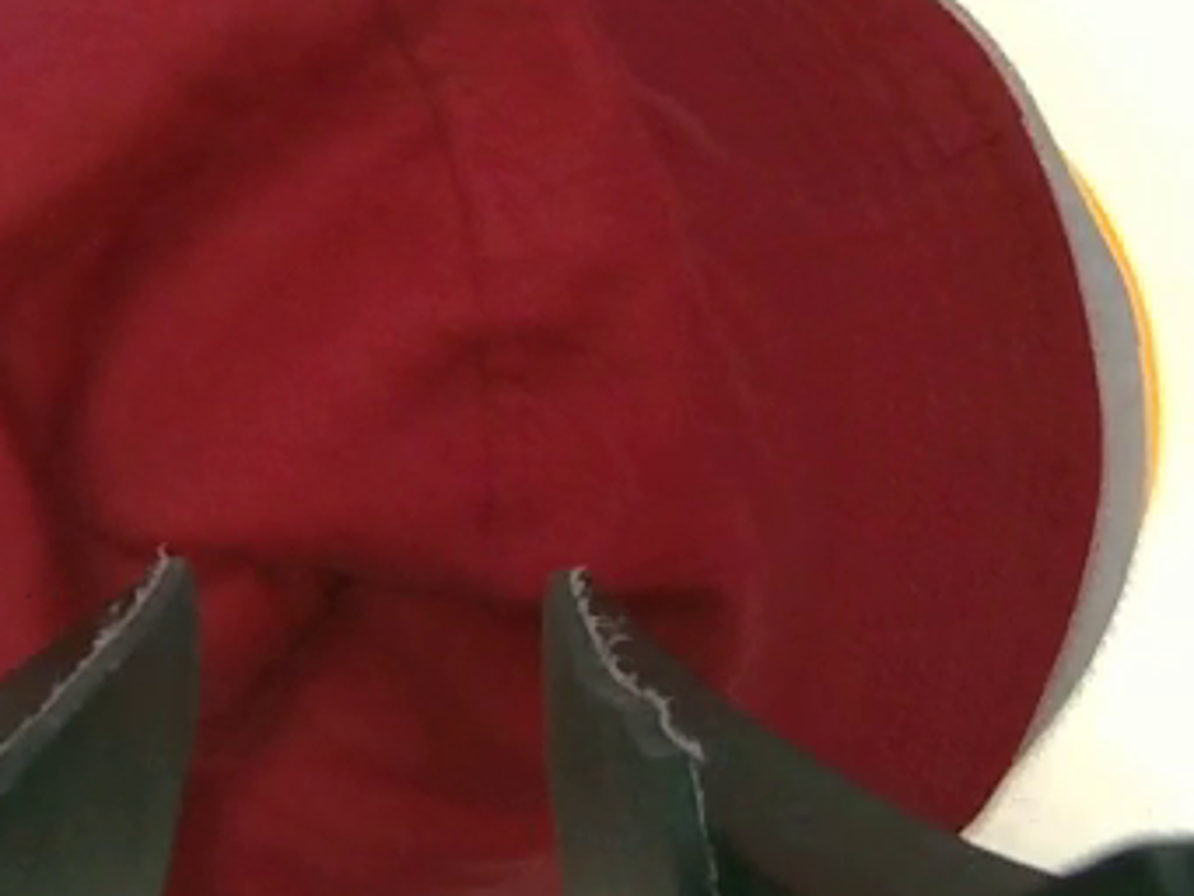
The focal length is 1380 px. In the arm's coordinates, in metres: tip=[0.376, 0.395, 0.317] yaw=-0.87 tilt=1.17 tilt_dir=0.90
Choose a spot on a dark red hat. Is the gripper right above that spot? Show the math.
Dark red hat: pixel (390, 246)
Where the gripper would land: (513, 643)
Error right in the image ~ -0.002 m
Error up in the image ~ 0.045 m
Image right, in the arm's axes = (cos(yaw), sin(yaw)) = (cos(-0.87), sin(-0.87)) = (0.645, -0.764)
Image up, in the arm's axes = (-sin(yaw), cos(yaw)) = (0.764, 0.645)
Move = error right * image right + error up * image up = -0.002 * (0.645, -0.764) + 0.045 * (0.764, 0.645) = (0.033, 0.031) m
Goal = tip + move = (0.376, 0.395) + (0.033, 0.031) = (0.409, 0.426) m
Length of the move = sqrt(0.033**2 + 0.031**2) = 0.045 m
Lined up (within 0.02 m)? 0.045 >= 0.02, so no
